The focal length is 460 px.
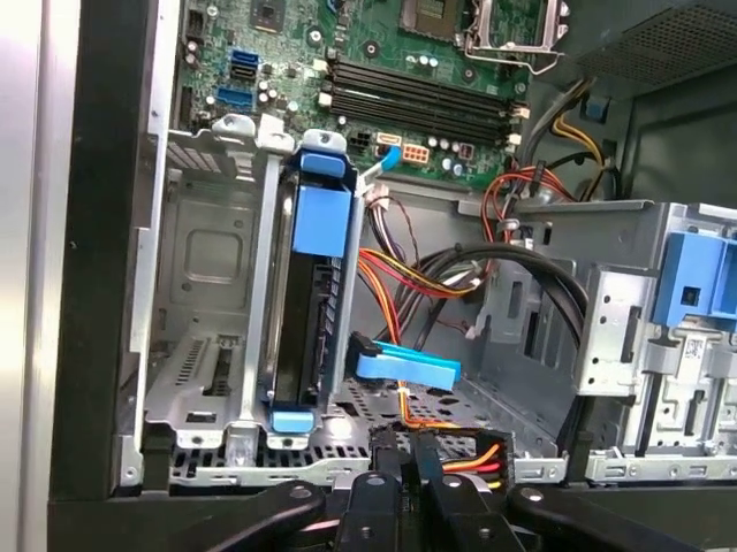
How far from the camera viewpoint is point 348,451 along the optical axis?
0.195m

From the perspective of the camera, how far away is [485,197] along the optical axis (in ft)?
1.112

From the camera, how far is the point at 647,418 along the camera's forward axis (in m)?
0.234

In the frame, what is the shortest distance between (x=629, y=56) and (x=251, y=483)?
0.342m

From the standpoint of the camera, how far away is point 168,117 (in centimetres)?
15.6

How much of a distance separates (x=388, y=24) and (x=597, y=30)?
0.454 ft

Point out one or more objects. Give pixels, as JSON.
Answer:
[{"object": "black cable connector", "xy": [503, 453]}]

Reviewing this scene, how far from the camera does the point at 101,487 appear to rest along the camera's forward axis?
0.160 metres

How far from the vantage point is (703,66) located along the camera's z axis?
29.9 cm

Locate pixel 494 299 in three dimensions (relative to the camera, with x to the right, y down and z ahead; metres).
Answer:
(0.088, 0.012, 0.319)

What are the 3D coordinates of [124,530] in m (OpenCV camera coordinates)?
(-0.089, 0.091, 0.164)

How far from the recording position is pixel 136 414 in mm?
165

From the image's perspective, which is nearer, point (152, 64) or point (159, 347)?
point (152, 64)

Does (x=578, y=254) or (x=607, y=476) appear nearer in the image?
(x=607, y=476)

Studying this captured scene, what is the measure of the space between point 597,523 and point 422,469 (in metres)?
0.044

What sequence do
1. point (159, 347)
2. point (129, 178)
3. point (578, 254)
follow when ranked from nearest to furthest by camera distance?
point (129, 178), point (578, 254), point (159, 347)

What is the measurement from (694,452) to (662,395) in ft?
0.148

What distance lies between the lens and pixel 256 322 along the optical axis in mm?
185
